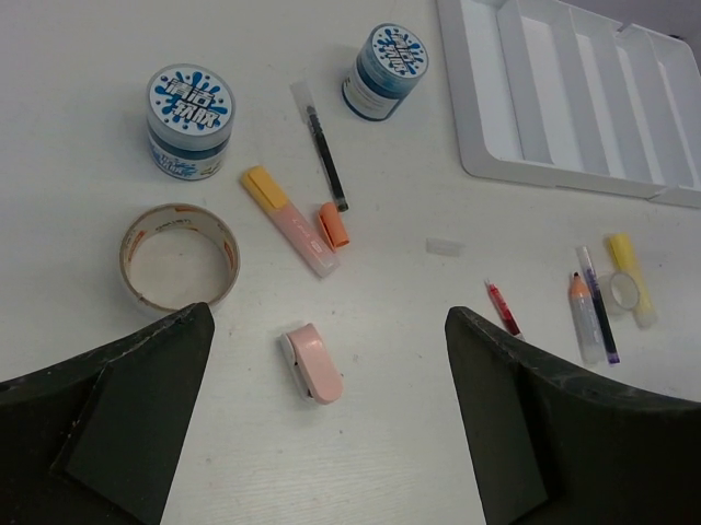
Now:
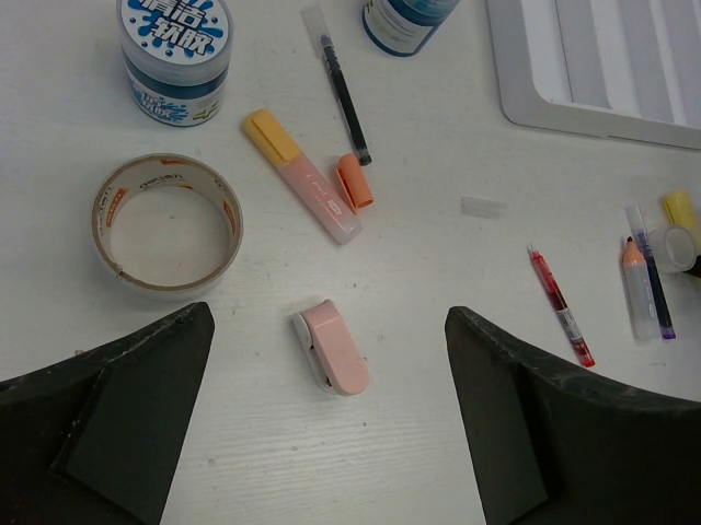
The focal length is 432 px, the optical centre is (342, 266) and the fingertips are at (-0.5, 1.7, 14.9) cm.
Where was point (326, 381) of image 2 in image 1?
[308, 393]
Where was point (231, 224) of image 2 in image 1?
[230, 260]
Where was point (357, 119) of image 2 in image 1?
[336, 173]
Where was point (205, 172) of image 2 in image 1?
[209, 217]
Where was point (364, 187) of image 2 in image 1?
[341, 230]
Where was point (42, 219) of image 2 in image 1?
[76, 255]
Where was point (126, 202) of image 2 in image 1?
[144, 242]
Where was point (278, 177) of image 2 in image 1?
[269, 221]
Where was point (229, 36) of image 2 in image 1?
[232, 113]
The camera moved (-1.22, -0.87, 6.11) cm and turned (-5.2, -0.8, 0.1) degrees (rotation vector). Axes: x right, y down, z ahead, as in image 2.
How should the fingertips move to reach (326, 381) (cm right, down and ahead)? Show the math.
Same point in image 1: (308, 393)
Lens distortion: small
With the camera's turn undone = (308, 393) rotated by (5.2, 0.8, -0.1) degrees = (315, 351)
Shift in y = 351 − 381 = -30 px
Pixels from centre = 351 − 266 = 85 px
Depth = (focal length × move down − pixels from centre × move ahead) ÷ shift = (432 × (-0.87) − 85 × 6.11) ÷ (-30) = (-375.84 − 519.35) ÷ (-30) = -895.19 ÷ (-30) = 29.8 cm
Right of the camera = (x − centre x) × depth ÷ focal length = (326 − 342) × 29.8 ÷ 432 = -1.1 cm
Down from the camera = (y − centre y) × depth ÷ focal length = (381 − 266) × 29.8 ÷ 432 = 7.9 cm
From the fingertips = (right, down, depth) − fingertips = (-1.1, 7.9, 29.8) − (-0.5, 1.7, 14.9) = (-0.6, 6.2, 14.9) cm
If I closed now, would that point be between the fingertips? no
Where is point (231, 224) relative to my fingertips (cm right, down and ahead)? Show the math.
Same point in image 1: (230, 260)
Lens distortion: small
With the camera's turn undone = (230, 260) rotated by (5.2, 0.8, -0.1) degrees = (236, 221)
Shift in x = 236 − 231 = 5 px, too small to triangulate
Depth ≈ 28.4 cm
Right of the camera = (x − centre x) × depth ÷ focal length = (231 − 342) × 28.4 ÷ 432 = -7.3 cm
Down from the camera = (y − centre y) × depth ÷ focal length = (224 − 266) × 28.4 ÷ 432 = -2.8 cm
From the fingertips = (right, down, depth) − fingertips = (-7.3, -2.8, 28.4) − (-0.5, 1.7, 14.9) = (-6.8, -4.5, 13.5) cm
If I closed now, would that point be between the fingertips? no
